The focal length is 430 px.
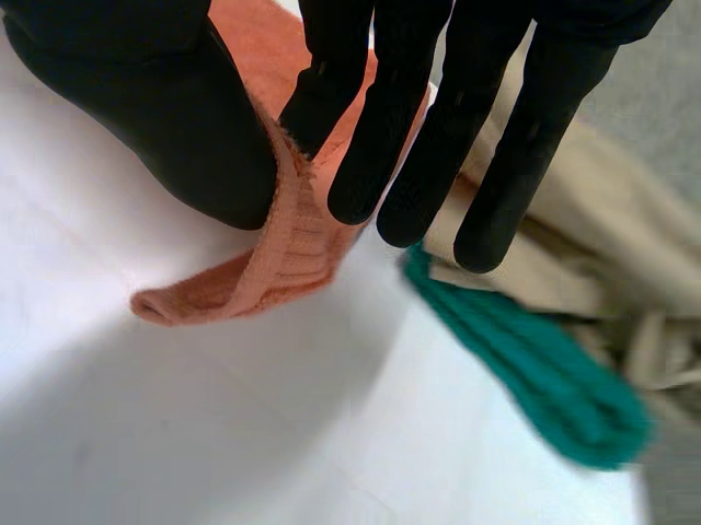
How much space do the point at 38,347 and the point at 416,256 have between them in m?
0.194

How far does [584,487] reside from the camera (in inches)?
9.87

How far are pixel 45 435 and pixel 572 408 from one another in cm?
24.5

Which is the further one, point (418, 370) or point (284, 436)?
point (418, 370)

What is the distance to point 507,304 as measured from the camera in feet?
0.797

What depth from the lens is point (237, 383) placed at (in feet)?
0.572

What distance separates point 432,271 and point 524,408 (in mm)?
103

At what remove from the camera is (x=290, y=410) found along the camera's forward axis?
7.08 inches

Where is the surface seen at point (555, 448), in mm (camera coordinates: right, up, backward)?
(123, -112, -251)

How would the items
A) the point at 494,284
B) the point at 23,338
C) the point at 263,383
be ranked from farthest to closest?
the point at 494,284 → the point at 263,383 → the point at 23,338

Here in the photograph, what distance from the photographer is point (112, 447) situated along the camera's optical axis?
13.8cm

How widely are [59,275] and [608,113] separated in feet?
1.993

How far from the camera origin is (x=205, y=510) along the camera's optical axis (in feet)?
0.465

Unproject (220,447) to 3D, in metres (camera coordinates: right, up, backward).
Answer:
(-0.046, -0.069, -0.156)

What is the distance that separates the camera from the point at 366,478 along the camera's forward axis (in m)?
0.180

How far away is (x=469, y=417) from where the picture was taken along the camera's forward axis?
234mm

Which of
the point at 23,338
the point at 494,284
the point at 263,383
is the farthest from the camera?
the point at 494,284

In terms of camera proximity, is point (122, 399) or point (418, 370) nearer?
point (122, 399)

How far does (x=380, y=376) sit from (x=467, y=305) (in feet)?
0.233

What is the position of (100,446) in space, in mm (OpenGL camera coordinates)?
(-79, -60, -136)

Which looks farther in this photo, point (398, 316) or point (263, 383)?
point (398, 316)

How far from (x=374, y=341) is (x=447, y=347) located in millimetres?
54

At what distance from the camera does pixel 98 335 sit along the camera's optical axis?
0.155 m
